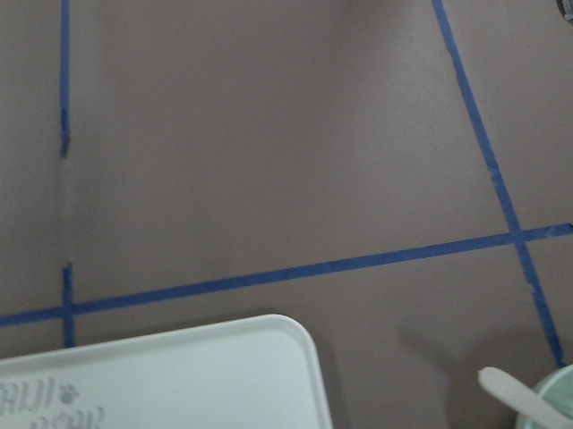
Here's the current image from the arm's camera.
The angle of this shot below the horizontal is 73°.
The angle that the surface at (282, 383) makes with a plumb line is 90°.
